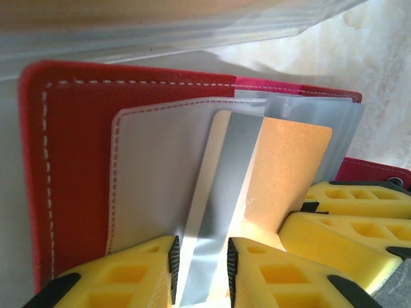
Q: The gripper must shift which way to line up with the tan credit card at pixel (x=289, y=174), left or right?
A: right
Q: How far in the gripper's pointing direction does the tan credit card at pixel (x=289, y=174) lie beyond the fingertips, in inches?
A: about 0.7 inches
